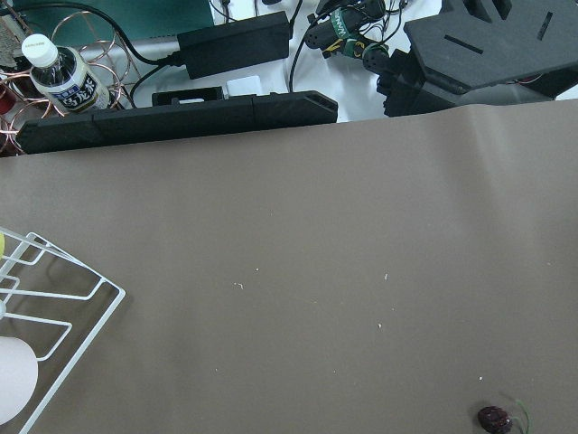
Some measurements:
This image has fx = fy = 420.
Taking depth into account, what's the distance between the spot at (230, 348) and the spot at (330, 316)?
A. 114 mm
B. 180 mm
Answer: A
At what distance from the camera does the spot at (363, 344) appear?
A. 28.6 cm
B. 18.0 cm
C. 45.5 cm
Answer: C
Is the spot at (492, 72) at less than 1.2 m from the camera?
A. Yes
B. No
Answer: A
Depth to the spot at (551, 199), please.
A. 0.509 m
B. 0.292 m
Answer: A
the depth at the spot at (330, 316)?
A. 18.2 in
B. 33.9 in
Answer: A
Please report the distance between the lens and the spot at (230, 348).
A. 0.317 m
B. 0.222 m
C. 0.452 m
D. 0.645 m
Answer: C
